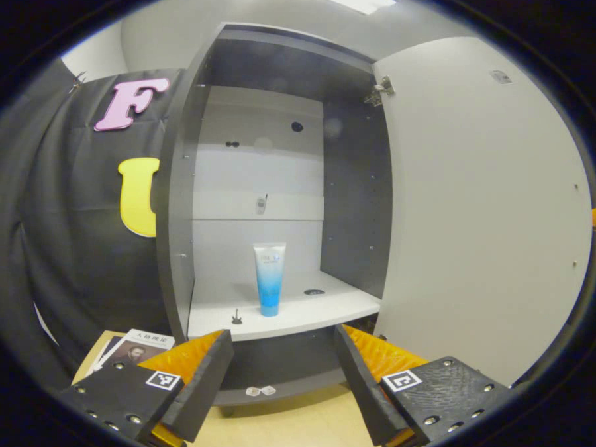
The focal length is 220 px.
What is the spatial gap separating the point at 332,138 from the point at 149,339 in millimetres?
887

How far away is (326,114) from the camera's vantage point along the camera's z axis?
598mm

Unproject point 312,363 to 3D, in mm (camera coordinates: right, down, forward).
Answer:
(42, 384, 407)

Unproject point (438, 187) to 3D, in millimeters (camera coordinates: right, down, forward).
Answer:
(225, -68, 281)

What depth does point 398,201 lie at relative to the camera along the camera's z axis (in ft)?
1.18

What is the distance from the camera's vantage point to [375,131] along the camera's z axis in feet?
1.35

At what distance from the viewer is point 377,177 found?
1.388ft

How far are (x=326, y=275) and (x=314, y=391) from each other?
361 millimetres

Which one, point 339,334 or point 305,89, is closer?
point 339,334

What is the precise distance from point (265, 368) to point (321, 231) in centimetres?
45.9

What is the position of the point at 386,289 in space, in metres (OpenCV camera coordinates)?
(0.176, 0.145, 0.372)

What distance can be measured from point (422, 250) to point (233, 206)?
44.5 centimetres

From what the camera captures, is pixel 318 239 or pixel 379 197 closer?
pixel 379 197

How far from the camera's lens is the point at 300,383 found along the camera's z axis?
13.13 inches

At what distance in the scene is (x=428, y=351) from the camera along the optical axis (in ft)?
0.82

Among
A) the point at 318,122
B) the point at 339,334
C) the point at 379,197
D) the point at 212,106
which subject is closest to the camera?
the point at 339,334

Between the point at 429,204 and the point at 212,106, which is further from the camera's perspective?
the point at 212,106

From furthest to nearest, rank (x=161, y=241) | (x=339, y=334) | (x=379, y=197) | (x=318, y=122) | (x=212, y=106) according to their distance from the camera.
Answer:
1. (x=318, y=122)
2. (x=212, y=106)
3. (x=379, y=197)
4. (x=161, y=241)
5. (x=339, y=334)

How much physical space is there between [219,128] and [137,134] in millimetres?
418

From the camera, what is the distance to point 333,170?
583mm

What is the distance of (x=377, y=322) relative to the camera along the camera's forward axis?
0.38 metres

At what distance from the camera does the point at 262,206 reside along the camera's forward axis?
0.56 metres

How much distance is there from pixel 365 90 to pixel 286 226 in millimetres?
474
